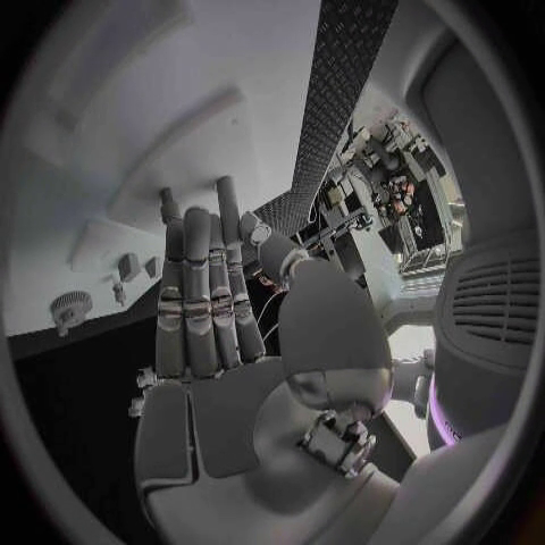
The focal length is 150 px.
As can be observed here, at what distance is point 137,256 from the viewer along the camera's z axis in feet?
0.428

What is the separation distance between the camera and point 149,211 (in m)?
0.097

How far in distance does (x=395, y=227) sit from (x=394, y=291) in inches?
52.38

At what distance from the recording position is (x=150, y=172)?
71 mm

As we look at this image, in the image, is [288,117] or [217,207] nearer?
[288,117]

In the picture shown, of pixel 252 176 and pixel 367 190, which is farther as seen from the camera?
pixel 367 190

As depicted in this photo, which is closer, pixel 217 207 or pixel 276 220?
pixel 217 207

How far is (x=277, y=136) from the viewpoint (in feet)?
0.366

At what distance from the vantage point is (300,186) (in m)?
0.243

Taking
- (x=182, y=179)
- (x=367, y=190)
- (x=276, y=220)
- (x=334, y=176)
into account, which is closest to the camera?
(x=182, y=179)

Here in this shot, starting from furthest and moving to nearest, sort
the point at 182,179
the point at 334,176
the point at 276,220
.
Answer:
the point at 334,176 > the point at 276,220 > the point at 182,179

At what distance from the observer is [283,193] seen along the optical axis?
0.233 m

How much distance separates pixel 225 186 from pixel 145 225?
77 millimetres

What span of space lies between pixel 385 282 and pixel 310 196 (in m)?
3.747

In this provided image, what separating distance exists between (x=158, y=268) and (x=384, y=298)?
4187mm

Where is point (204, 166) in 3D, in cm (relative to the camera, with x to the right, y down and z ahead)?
(-4.6, -6.2, 9.6)

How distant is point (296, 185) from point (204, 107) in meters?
0.195

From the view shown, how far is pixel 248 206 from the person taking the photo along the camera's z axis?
0.199 m

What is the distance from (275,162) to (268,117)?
0.056 meters

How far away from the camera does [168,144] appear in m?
0.066

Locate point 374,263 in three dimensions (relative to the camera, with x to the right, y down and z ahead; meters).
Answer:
(2.417, -0.133, 2.986)

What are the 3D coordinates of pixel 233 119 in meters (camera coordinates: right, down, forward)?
(-0.022, -0.076, 0.076)

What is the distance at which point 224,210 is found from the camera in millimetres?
111
